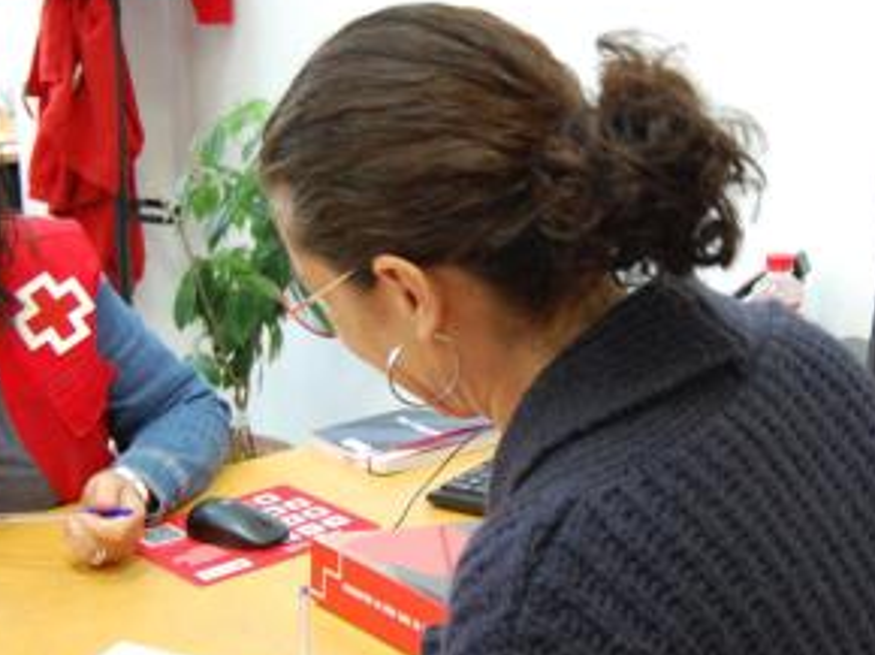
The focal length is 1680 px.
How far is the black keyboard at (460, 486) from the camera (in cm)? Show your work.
Endpoints: (427, 495), (487, 495)
True size ≈ 7.2 cm
Size in pixels = 487 - 427 = 60 px
Depth = focal length · true size / size in pixels = 1680 · 7.2 / 60 = 201.6 cm
